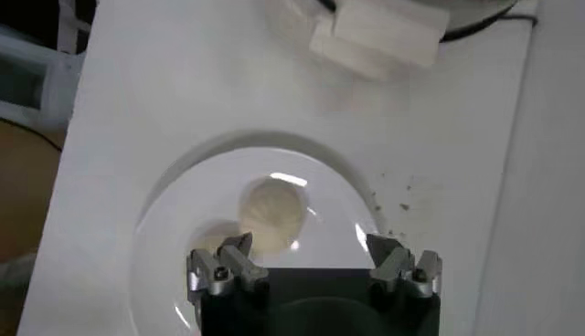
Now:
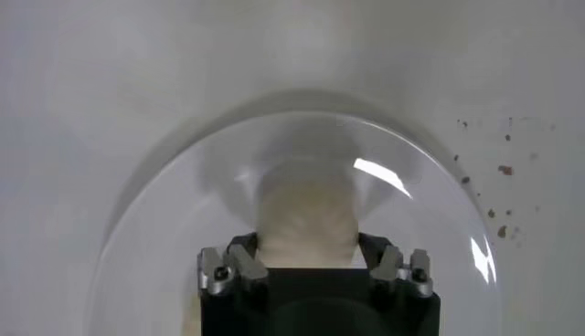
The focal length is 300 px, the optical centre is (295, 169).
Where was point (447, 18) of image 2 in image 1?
[383, 107]
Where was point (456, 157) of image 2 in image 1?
[374, 193]
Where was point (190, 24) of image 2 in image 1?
[225, 82]
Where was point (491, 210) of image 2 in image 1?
[391, 230]
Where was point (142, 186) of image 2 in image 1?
[176, 174]
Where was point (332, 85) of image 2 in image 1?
[304, 134]
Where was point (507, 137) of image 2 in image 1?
[408, 187]
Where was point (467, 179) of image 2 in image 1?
[379, 207]
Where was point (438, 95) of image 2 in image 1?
[369, 152]
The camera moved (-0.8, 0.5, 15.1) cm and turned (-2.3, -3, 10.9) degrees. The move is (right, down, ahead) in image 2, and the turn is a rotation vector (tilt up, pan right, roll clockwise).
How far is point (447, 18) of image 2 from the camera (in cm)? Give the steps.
Match in image 1: (383, 107)
Lens distortion: small
Without the rotation = (383, 107) rotated by (2.3, 3, -10.9) degrees = (386, 76)
Shift in x = 386 − 447 = -61 px
Pixels from centre = 386 − 295 = 91 px
Depth = (focal length × move right − pixels from centre × move ahead) / shift = (300 × (-0.8) − 91 × 15.1) / (-61) = (-240 − 1374.1) / (-61) = -1614.1 / (-61) = 26.5 cm
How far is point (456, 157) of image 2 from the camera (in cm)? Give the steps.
Match in image 1: (374, 193)
Lens distortion: small
Without the rotation = (374, 193) rotated by (2.3, 3, -10.9) degrees = (393, 164)
Shift in x = 393 − 456 = -63 px
Pixels from centre = 393 − 295 = 98 px
Depth = (focal length × move right − pixels from centre × move ahead) / shift = (300 × (-0.8) − 98 × 15.1) / (-63) = (-240 − 1479.8) / (-63) = -1719.8 / (-63) = 27.3 cm
